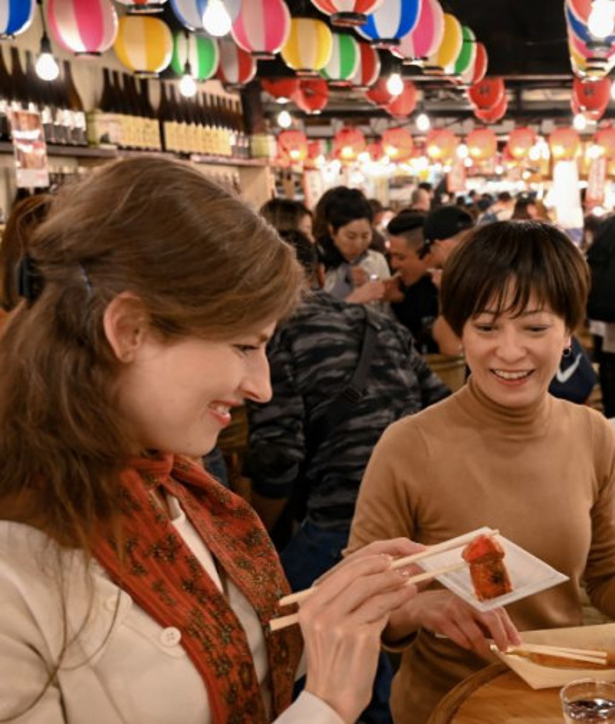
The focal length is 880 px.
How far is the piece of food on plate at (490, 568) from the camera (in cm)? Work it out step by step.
Edge pixels: (476, 537), (499, 597)
Real size ≈ 12.0 cm
Size in the image = √((499 − 476)² + (597 − 537)²) = 64 px
Distance = focal length × real size / size in the image = 880 × 12.0 / 64 = 165.0 cm
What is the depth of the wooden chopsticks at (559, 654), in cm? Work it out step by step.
Edge pixels: (504, 652), (614, 661)
Real size ≈ 20.8 cm
Size in the image = √((614 − 504)² + (661 − 652)²) = 110 px
Distance = focal length × real size / size in the image = 880 × 20.8 / 110 = 166.4 cm
